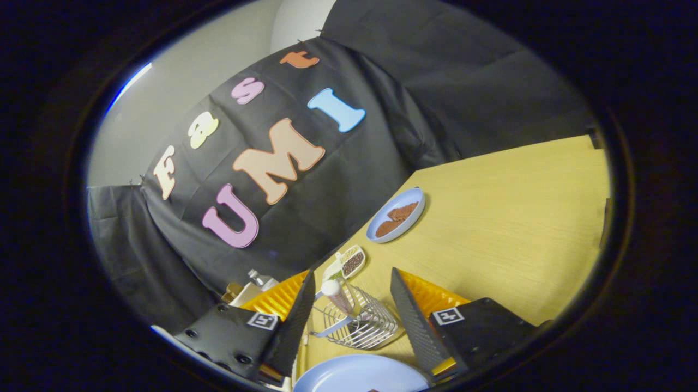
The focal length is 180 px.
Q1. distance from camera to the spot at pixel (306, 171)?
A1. approx. 0.785 m

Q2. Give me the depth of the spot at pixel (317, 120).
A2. approx. 0.757 m

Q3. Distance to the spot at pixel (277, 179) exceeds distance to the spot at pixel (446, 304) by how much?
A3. approx. 0.686 m

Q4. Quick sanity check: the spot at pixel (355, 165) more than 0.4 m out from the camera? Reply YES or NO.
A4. YES

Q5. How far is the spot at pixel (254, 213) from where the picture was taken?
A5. approx. 0.763 m

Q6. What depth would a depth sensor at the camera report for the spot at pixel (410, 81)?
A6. approx. 0.655 m

